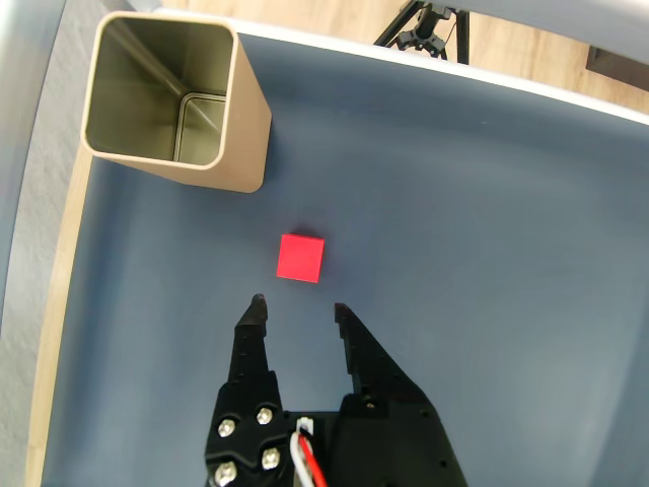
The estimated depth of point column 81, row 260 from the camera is 20.3 cm.
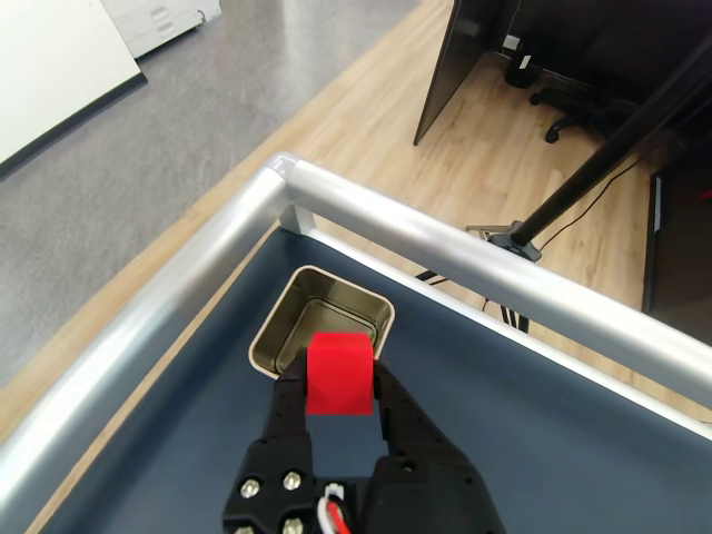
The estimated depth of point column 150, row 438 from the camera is 22.2 cm.
